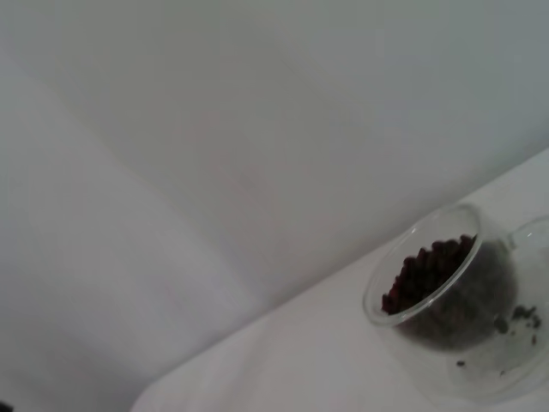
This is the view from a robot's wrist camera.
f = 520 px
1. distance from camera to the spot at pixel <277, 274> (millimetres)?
639 mm.
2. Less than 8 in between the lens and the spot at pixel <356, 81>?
No.
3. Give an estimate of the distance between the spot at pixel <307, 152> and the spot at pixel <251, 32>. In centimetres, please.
12.7 cm.
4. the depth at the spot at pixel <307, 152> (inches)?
20.4 in.
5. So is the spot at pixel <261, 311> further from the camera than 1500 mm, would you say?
No.
